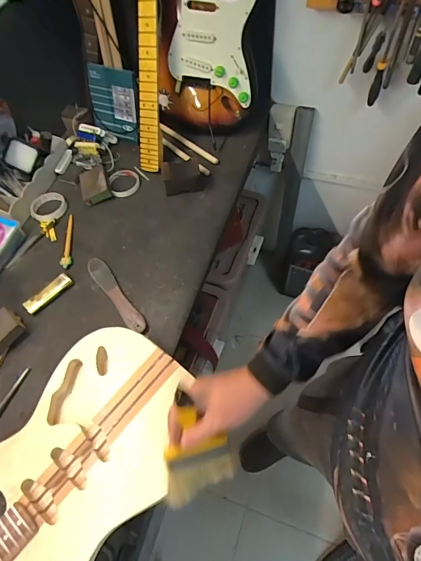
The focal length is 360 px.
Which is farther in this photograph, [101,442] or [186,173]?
[186,173]

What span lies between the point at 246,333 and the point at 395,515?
1280 mm

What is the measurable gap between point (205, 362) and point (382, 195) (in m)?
0.84

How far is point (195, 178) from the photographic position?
34.60 inches

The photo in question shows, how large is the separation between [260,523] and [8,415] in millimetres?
945

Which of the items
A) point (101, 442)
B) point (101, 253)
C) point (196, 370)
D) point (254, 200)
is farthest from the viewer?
point (254, 200)

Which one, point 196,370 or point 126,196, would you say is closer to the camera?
point 126,196

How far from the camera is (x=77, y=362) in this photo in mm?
692

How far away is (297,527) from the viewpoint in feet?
3.88

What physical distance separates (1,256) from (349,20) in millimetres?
970

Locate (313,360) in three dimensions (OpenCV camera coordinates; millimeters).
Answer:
(132, 103, 458)

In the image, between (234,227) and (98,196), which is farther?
(234,227)

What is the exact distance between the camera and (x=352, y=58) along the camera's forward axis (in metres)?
0.88

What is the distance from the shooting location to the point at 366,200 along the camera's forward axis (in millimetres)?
1210

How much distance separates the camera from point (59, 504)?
57.1 centimetres

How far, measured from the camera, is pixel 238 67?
0.89m

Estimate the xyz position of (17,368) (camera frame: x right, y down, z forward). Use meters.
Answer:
(-0.391, 0.178, 0.724)

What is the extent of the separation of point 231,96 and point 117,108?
31.2cm

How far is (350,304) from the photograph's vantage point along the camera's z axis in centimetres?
41.9

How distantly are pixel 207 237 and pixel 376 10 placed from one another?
2.004 ft

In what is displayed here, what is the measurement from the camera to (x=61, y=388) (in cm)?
67.0

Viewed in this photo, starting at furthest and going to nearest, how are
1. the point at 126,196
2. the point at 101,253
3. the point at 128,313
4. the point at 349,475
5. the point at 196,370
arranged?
the point at 196,370
the point at 126,196
the point at 101,253
the point at 128,313
the point at 349,475

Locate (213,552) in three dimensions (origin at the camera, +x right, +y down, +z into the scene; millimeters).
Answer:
(10, 871, 1146)
